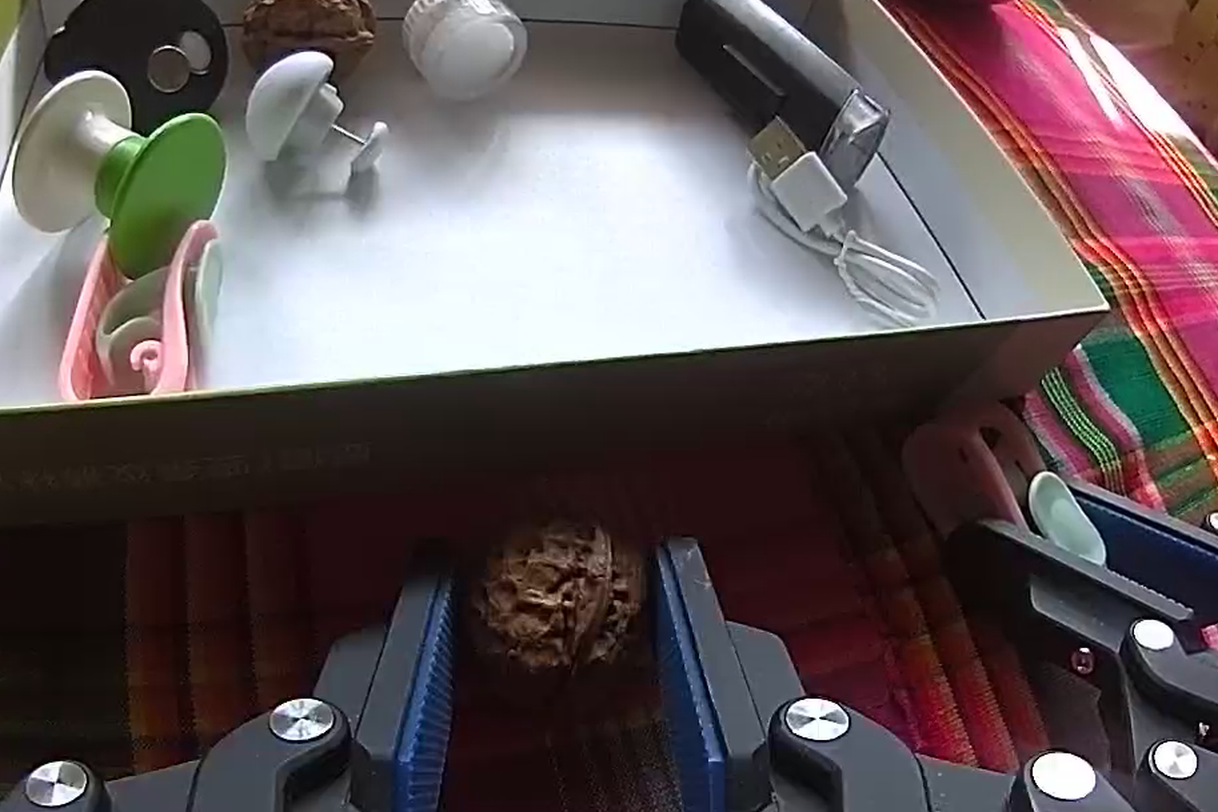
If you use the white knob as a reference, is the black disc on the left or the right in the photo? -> Left.
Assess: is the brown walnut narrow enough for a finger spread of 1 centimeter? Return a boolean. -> False
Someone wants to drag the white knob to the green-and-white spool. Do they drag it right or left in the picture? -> Left.
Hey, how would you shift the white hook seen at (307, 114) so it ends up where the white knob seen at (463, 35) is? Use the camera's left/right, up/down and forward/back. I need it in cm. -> Right 3.1 centimeters, up 2.4 centimeters, forward 1.9 centimeters.
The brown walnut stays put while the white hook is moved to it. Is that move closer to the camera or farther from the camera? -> Closer.
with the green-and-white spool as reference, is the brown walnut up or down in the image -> Down.
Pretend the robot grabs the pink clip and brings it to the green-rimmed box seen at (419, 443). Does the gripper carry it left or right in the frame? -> Right.
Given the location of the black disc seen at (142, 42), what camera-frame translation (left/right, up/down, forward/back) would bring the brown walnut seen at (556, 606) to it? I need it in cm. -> Left 9.2 centimeters, up 10.3 centimeters, forward 5.2 centimeters.
